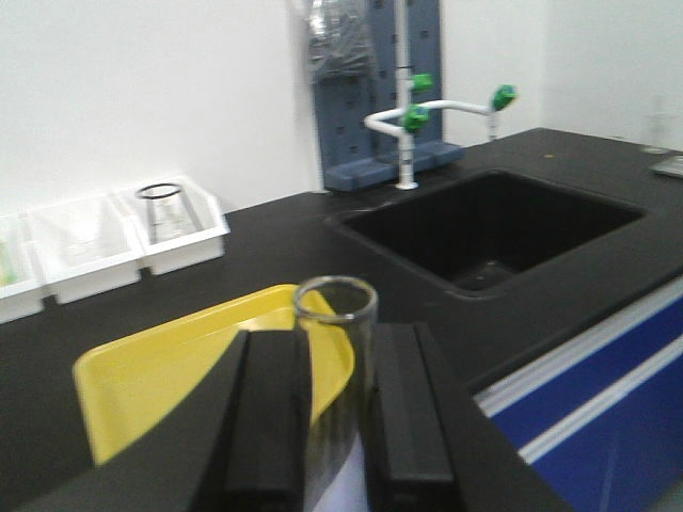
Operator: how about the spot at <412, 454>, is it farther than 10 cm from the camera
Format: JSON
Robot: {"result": false}
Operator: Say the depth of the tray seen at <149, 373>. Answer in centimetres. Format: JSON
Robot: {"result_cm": 70.2}
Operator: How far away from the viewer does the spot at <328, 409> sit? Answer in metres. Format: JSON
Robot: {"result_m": 0.105}
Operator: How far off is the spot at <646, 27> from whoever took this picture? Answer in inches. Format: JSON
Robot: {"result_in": 53.7}
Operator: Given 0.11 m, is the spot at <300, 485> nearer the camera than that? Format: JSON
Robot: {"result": true}
